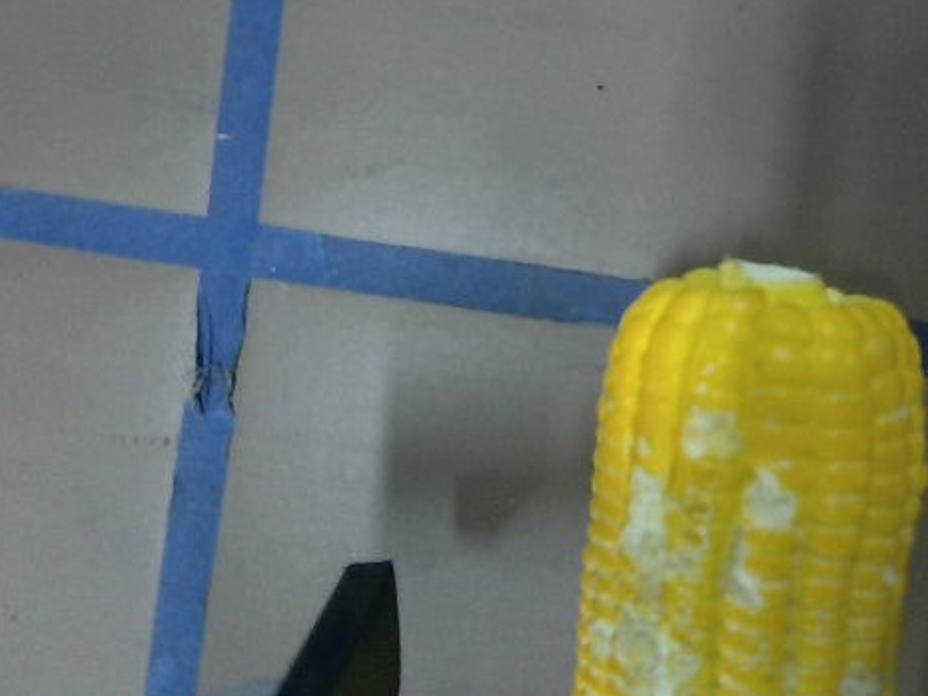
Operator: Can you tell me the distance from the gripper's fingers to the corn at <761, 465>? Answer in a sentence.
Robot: Distance from the claw tips to the corn at <761, 465> is estimated at 48 millimetres.
